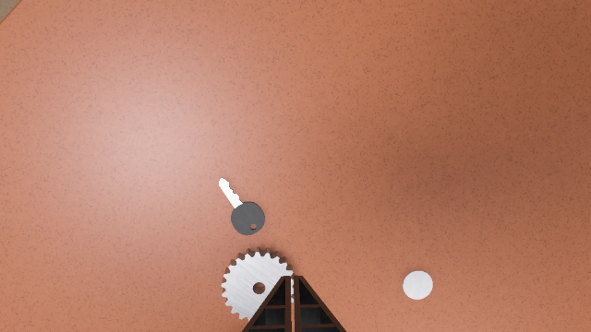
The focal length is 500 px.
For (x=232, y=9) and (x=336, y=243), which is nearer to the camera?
(x=232, y=9)

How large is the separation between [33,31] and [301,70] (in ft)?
0.534

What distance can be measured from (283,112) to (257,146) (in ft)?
0.089

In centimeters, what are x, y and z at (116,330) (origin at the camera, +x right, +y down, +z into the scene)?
(-11.8, 10.9, 32.9)

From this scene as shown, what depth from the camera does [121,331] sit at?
1.081 feet

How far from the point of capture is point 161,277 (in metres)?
0.325

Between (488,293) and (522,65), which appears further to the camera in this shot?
(488,293)

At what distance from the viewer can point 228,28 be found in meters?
0.303

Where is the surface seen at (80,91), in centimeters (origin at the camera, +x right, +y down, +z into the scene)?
(-13.2, -4.6, 30.5)

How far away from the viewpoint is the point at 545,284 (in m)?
0.337

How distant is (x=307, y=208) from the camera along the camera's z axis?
1.058ft

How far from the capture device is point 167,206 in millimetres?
318

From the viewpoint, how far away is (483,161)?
323 mm

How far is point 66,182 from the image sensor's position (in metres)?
0.313

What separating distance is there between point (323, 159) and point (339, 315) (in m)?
0.107
